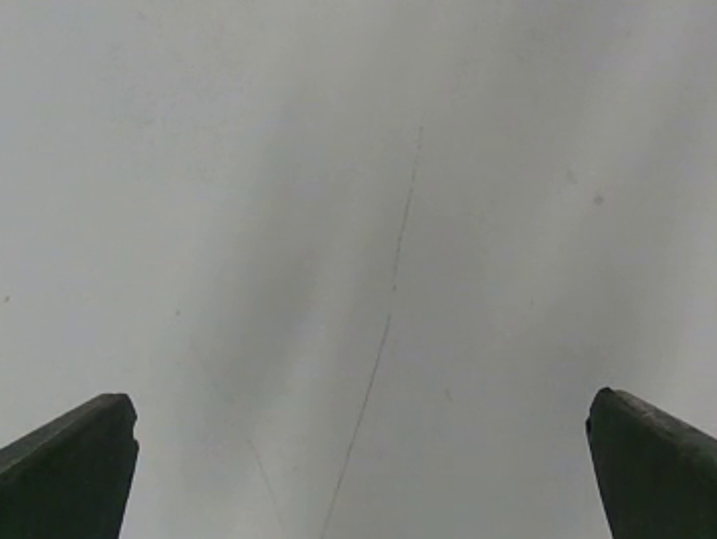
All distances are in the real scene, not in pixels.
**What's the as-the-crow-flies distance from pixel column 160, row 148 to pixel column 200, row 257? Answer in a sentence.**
It's about 2.0 in.

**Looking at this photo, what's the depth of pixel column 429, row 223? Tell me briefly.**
11.4 in.

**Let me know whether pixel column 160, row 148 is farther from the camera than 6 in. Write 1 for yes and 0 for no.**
1

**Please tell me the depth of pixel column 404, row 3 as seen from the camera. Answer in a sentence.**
I'd say 12.3 in.

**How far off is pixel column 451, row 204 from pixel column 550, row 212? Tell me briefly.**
approx 1.4 in

